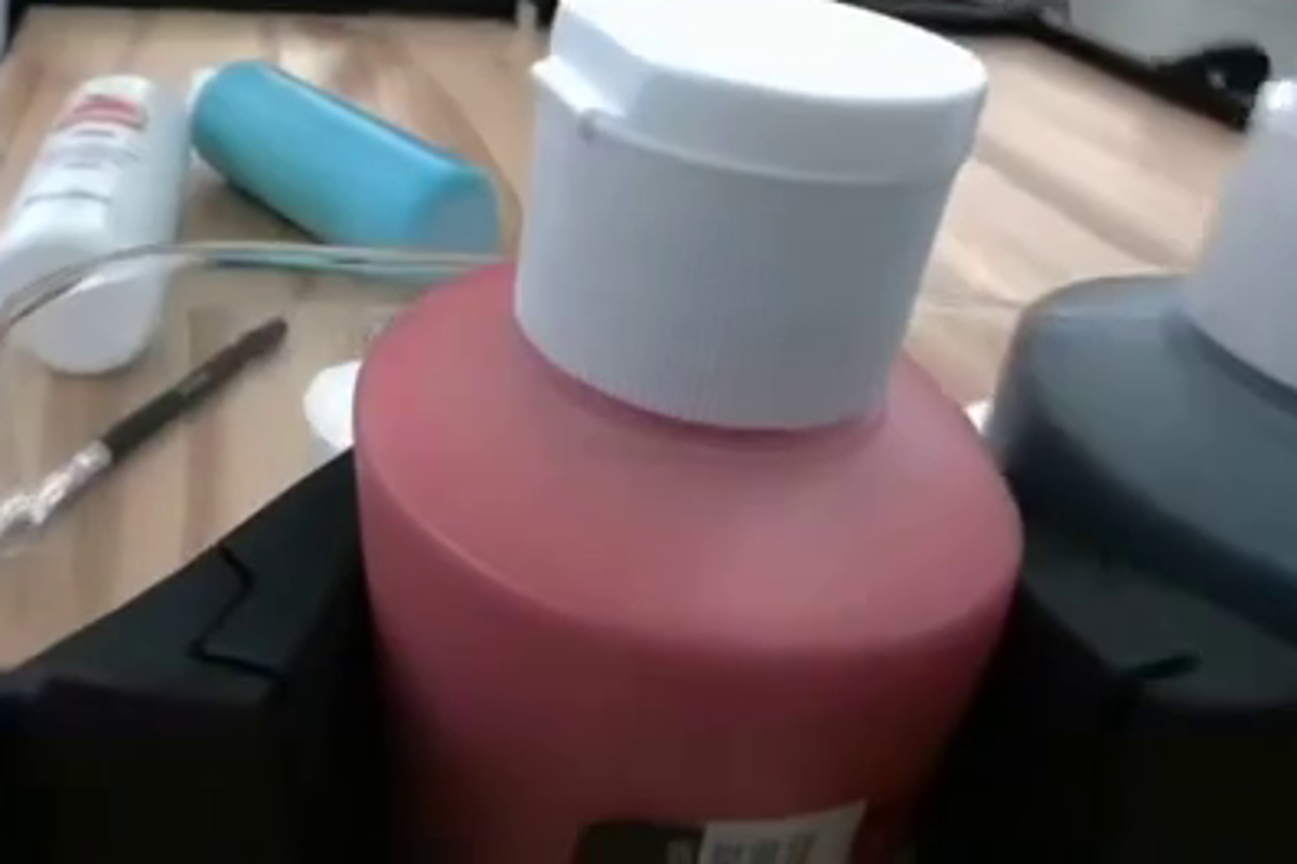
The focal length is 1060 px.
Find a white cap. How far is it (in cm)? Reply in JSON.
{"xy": [760, 115], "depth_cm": 5.8}
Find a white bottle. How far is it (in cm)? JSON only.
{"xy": [102, 197], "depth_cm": 30.4}
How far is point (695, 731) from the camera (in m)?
0.06
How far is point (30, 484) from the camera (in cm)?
26.4
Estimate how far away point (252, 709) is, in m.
0.06
